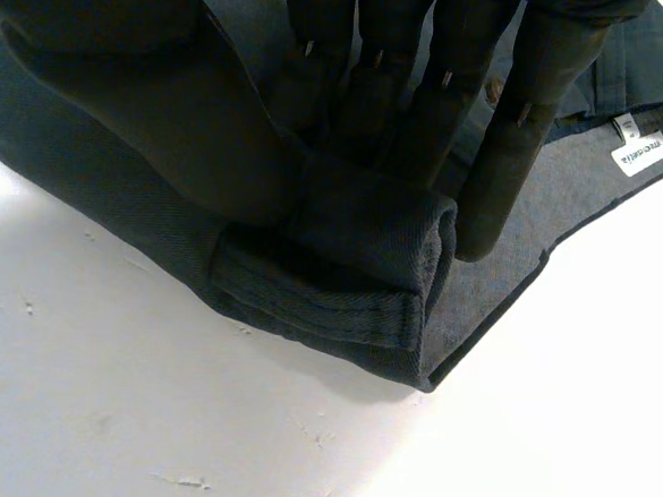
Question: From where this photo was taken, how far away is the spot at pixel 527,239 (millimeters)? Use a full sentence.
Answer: The camera sees the spot at pixel 527,239 at a depth of 189 millimetres.

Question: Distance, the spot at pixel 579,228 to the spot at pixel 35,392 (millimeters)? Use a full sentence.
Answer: The estimated distance from the spot at pixel 35,392 to the spot at pixel 579,228 is 213 millimetres.

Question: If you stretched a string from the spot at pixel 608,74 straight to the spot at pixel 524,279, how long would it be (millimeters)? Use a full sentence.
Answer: Measured point to point, the spot at pixel 608,74 and the spot at pixel 524,279 are 138 millimetres apart.

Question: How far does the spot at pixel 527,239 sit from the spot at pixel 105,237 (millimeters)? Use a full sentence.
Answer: The Euclidean distance from the spot at pixel 105,237 to the spot at pixel 527,239 measures 160 millimetres.

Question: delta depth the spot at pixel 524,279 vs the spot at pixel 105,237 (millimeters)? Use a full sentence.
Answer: Measured from the camera, the spot at pixel 524,279 sits behind the spot at pixel 105,237 by 61 millimetres.

